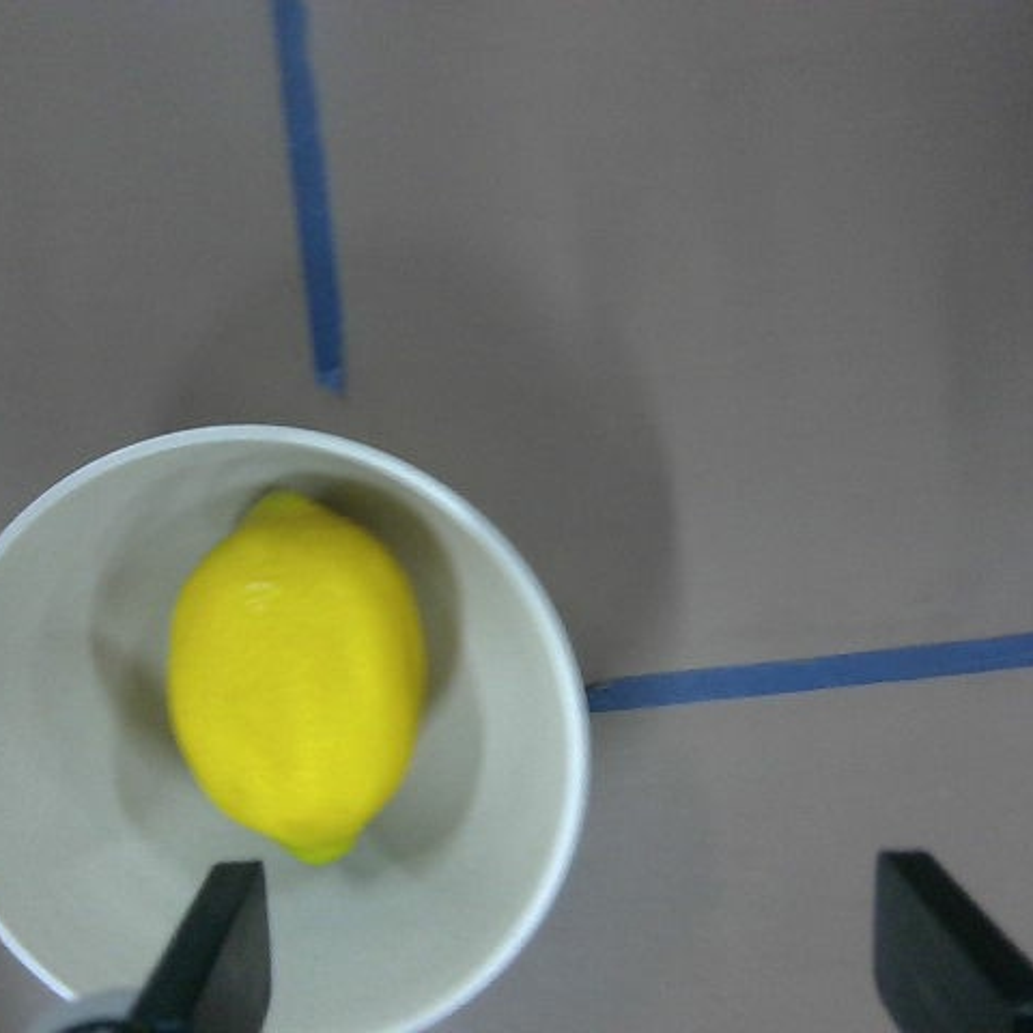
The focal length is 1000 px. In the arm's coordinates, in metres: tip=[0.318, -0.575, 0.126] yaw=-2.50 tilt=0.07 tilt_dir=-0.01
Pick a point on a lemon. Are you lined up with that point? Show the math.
Lemon: pixel (298, 640)
Where the gripper would land: (561, 755)
Gap right in the picture ~ -0.061 m
Gap up in the picture ~ 0.025 m
Picture right, in the arm's axes = (cos(yaw), sin(yaw)) = (cos(-2.50), sin(-2.50)) = (-0.801, -0.598)
Picture up, in the arm's axes = (-sin(yaw), cos(yaw)) = (0.598, -0.801)
Move = gap right * picture right + gap up * picture up = -0.061 * (-0.801, -0.598) + 0.025 * (0.598, -0.801) = (0.064, 0.016) m
Target = tip + move = (0.318, -0.575) + (0.064, 0.016) = (0.382, -0.559) m
Length of the move = sqrt(0.064**2 + 0.016**2) = 0.066 m
Lined up (within 0.02 m)? 0.066 >= 0.02, so no
